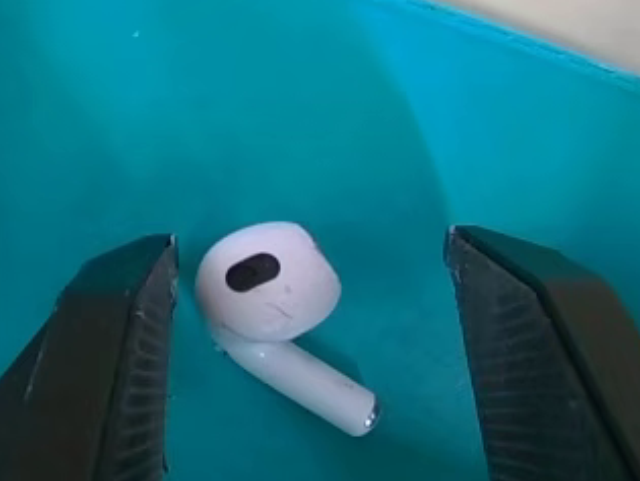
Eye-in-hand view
1. Pixel <153, 309> vs pixel <393, 70>: is the first one nearer the camera? Yes or no?
yes
2. What is the distance between pixel <293, 88> and pixel <604, 157>, measured point to point? Round it.
~5 centimeters
3. What's the z-distance of pixel <287, 325> from the camera? Round it.
~11 centimeters
4. Relative to the camera, is pixel <293, 88> nearer than pixel <169, 250>? Yes or no?
no
5. What's the range from the camera to pixel <604, 157>? Round it.
~13 centimeters
6. How far is pixel <322, 445> from me, looking through this camera? Round it.
~12 centimeters
7. Estimate the true distance between pixel <393, 70> and pixel <169, 250>. Round it.
~5 centimeters
